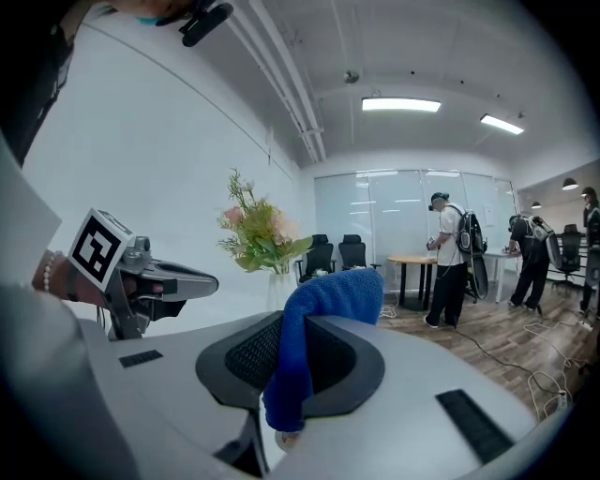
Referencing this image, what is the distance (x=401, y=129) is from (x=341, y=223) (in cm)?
250.5

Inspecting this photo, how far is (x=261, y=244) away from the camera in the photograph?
0.215 meters

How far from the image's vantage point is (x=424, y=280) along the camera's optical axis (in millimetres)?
1861

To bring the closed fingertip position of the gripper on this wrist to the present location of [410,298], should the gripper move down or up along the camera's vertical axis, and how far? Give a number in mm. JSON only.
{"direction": "down", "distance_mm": 946}

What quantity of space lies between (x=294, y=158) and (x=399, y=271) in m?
2.990

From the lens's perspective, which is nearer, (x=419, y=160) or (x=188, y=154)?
(x=188, y=154)

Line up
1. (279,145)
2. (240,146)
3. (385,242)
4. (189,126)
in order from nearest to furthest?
(189,126), (240,146), (279,145), (385,242)

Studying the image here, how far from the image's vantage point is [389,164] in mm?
2342

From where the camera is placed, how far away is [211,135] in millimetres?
843

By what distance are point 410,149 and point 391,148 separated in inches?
16.40

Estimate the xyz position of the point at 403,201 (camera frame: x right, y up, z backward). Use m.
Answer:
(2.017, 0.755, -2.298)

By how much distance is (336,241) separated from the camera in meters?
2.700

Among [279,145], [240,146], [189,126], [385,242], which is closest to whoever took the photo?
[189,126]

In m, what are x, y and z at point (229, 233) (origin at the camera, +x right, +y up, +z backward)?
(-0.542, 0.052, -1.056)

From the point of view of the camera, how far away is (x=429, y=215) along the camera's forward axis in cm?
212.2

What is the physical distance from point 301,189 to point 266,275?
1.982 m

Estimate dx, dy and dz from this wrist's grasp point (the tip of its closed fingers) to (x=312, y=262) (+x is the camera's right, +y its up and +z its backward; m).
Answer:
(0.273, -0.338, -2.441)

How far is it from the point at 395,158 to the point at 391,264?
2117mm

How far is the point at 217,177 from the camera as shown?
94.9 centimetres

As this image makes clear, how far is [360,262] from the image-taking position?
7.846 ft

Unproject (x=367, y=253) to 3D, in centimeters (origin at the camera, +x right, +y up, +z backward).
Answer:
(131.6, -25.0, -254.5)

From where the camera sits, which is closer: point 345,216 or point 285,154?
point 285,154

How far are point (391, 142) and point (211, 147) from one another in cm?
323.0

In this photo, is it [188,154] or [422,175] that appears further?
[422,175]

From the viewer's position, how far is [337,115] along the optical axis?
224.1 centimetres

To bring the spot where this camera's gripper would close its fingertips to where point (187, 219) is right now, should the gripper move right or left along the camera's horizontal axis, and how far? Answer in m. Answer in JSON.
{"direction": "left", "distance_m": 0.659}

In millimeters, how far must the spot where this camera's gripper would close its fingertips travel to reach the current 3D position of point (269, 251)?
126
